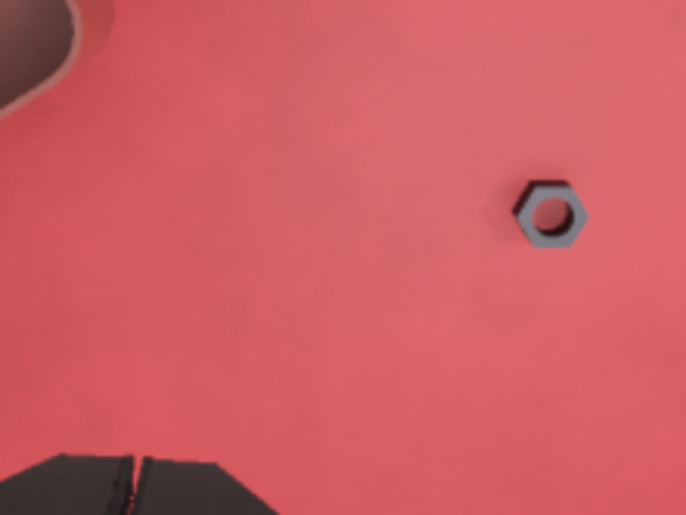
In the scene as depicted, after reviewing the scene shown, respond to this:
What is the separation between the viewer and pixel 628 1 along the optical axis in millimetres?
367

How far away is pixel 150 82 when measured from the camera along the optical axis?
1.201 feet

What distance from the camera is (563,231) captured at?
0.379 metres

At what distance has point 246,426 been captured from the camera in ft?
1.308

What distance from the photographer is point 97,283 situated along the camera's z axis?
0.383 meters

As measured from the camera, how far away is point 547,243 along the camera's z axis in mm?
376

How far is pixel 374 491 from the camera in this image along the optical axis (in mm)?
407
